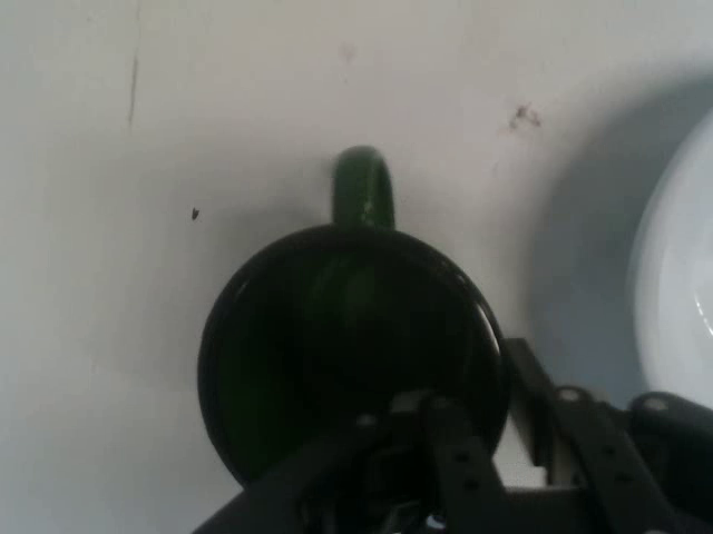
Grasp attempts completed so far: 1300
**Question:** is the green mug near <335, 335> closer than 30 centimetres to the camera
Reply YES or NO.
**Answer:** YES

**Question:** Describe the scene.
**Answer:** A dark green mug sits on a pale, slightly marked surface, seen from above with its handle pointing toward the top of the photo. Black gripper parts reach in from the bottom, overlapping the mug's rim. Part of a white, round dish is visible at the right edge, casting a soft shadow.

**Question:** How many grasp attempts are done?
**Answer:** 1300 grasp attempts have been completed so far.

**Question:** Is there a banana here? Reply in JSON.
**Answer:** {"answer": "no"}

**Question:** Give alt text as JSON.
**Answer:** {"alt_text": "Top-down view of a dark green mug on a pale surface, with a black gripper below and a white dish at the right edge"}

